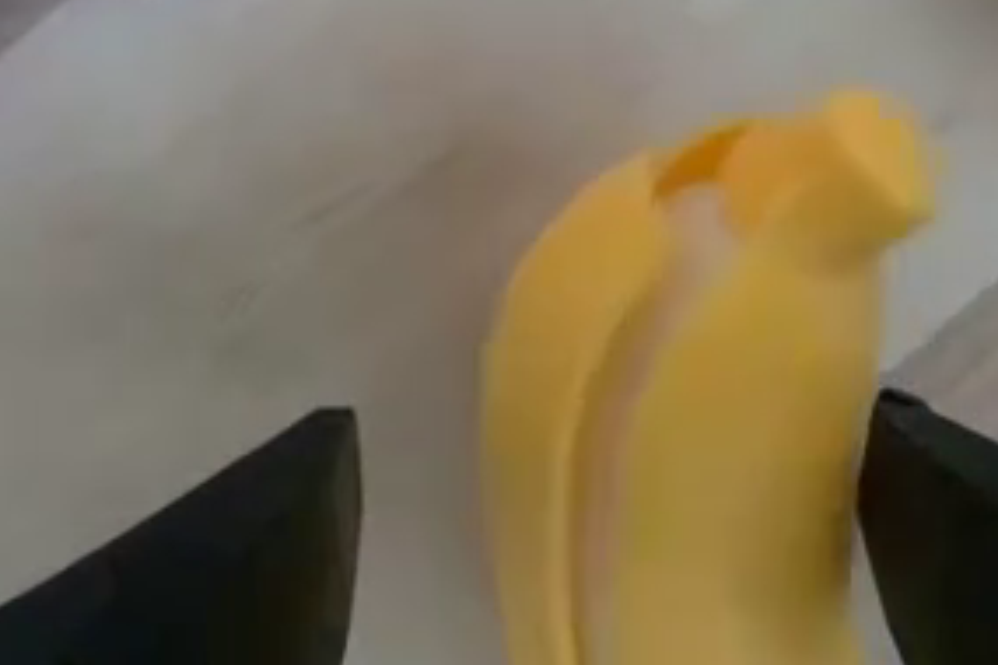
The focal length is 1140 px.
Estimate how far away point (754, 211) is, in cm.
8.9
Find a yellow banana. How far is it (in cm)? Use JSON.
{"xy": [677, 351], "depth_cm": 9.0}
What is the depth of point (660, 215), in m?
0.092
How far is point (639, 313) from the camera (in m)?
0.091
